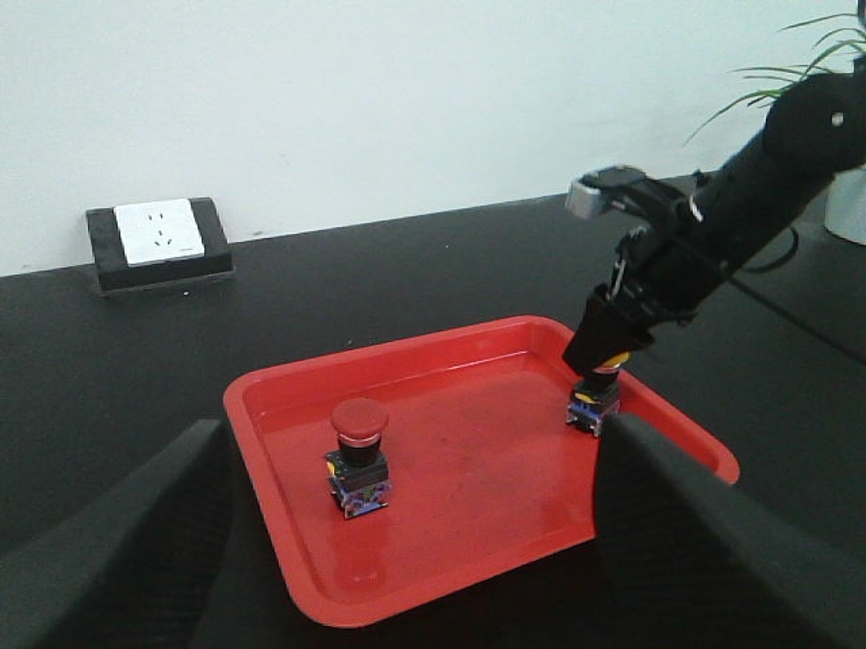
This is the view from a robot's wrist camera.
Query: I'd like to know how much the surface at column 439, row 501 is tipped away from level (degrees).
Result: 1
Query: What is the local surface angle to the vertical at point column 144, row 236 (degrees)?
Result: 58
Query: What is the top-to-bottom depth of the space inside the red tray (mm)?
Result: 31
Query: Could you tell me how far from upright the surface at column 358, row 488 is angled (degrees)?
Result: 2
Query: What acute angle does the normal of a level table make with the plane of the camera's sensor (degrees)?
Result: 29
